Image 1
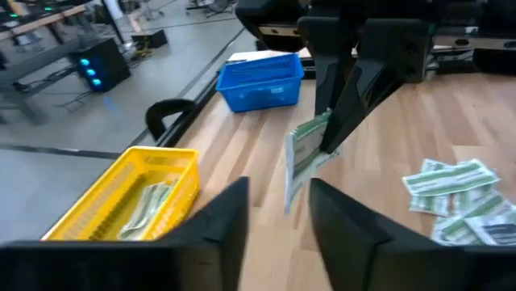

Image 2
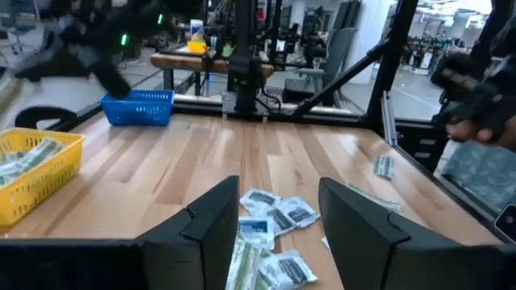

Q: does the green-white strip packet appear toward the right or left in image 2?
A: Right
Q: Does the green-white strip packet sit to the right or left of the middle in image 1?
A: Right
